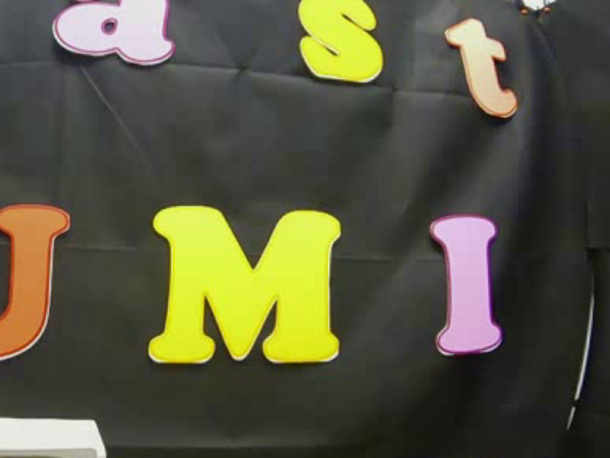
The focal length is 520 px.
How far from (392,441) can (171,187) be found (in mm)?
688

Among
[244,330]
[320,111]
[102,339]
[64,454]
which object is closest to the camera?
[64,454]

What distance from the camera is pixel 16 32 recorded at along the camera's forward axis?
0.781 meters

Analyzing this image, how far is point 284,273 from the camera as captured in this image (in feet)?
3.025

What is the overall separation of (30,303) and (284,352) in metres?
0.463

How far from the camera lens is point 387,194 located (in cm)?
100.4

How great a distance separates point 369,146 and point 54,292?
67.9 cm

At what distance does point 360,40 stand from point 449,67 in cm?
22.1

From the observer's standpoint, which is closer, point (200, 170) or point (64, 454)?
point (64, 454)

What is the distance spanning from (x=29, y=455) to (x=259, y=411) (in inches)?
25.23

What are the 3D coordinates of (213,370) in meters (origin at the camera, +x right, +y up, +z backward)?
(-0.150, -0.279, -0.853)

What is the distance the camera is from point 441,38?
1.111 metres

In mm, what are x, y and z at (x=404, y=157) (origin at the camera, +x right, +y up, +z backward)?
(214, 158, -1020)

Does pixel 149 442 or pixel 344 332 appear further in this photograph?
pixel 344 332

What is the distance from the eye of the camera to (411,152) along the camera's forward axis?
1.024 m

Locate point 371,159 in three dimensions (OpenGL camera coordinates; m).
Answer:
(0.141, 0.152, -1.010)

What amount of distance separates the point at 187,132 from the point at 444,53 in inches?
25.94

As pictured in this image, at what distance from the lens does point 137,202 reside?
836mm

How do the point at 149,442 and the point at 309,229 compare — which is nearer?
the point at 149,442

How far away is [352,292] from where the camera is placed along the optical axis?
95.7 cm

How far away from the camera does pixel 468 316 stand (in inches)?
38.86

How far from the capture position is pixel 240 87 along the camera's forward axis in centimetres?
93.8

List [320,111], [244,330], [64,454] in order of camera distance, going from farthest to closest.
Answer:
1. [320,111]
2. [244,330]
3. [64,454]
